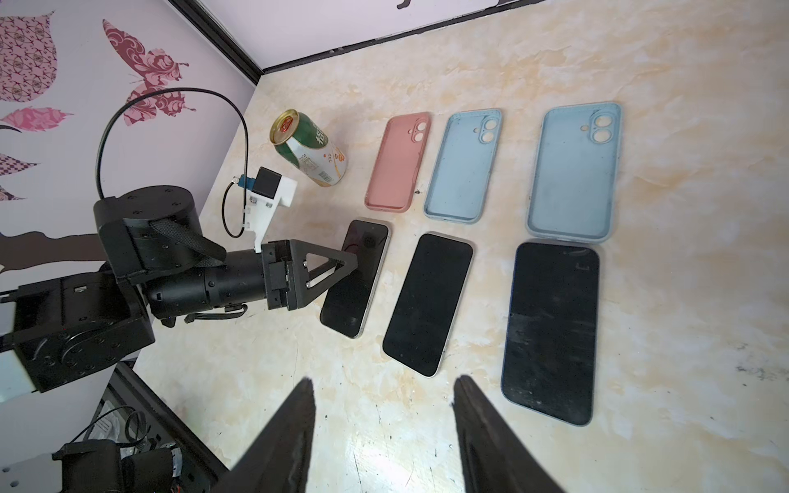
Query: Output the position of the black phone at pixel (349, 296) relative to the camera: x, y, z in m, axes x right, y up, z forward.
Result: (-0.048, -0.076, 0.379)
